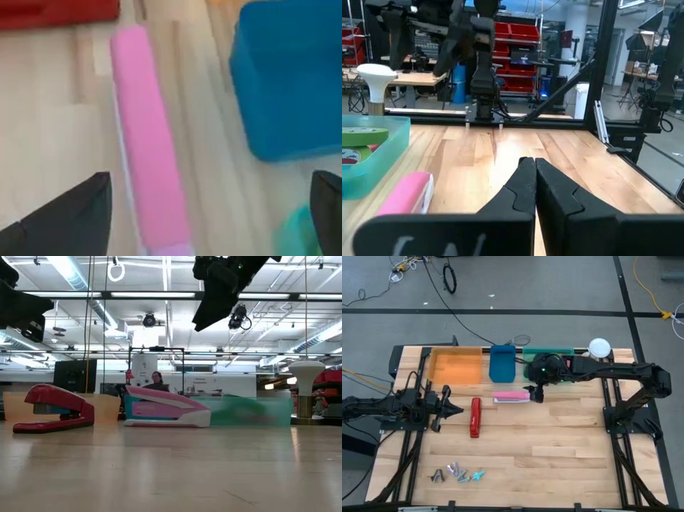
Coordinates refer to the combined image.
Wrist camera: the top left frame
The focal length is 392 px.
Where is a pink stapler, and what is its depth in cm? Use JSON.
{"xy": [150, 185], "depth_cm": 25.7}
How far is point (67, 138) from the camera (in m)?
0.320
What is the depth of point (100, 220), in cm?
9.0
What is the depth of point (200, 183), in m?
0.322
